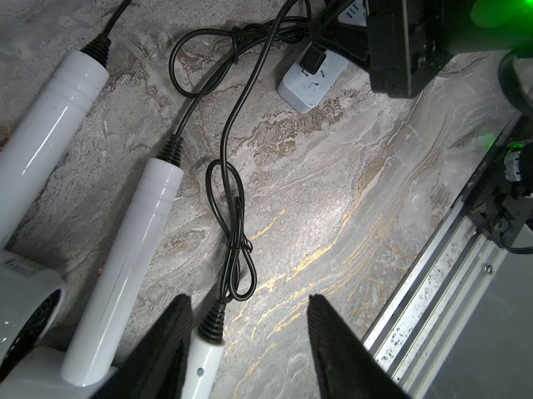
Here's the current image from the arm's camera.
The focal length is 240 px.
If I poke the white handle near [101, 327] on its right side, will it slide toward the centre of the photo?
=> no
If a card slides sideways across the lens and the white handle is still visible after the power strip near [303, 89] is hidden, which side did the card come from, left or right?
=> right
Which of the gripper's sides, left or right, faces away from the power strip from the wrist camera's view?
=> left
